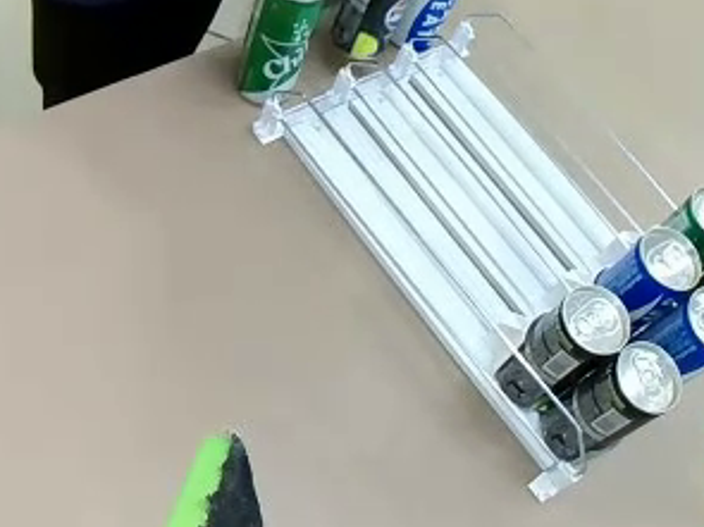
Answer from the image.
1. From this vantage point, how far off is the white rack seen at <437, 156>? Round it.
75cm
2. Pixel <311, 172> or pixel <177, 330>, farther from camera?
pixel <311, 172>
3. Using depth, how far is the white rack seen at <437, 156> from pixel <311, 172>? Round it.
12cm
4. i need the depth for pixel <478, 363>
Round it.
66cm
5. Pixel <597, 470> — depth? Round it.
65cm
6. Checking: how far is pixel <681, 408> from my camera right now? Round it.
70cm
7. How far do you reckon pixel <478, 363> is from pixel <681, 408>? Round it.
19cm
